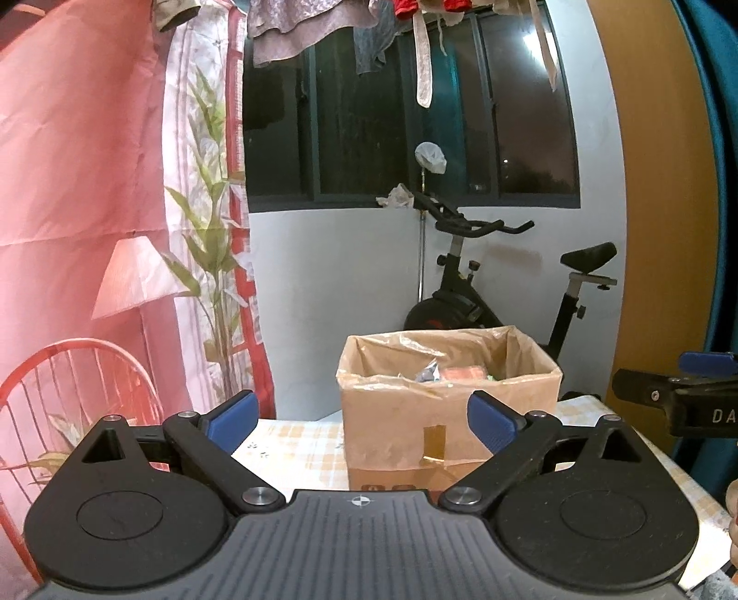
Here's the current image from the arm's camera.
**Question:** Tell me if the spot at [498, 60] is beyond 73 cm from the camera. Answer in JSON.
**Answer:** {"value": true}

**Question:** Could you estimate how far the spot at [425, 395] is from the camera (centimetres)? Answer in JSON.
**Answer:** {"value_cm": 39.4}

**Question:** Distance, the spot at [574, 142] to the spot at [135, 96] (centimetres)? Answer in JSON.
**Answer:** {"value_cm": 163.9}

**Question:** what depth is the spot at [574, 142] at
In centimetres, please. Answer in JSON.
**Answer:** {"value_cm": 122.1}

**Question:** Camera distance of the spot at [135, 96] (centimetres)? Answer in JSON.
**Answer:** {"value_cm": 43.3}

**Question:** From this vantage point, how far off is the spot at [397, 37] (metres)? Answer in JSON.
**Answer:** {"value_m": 1.734}

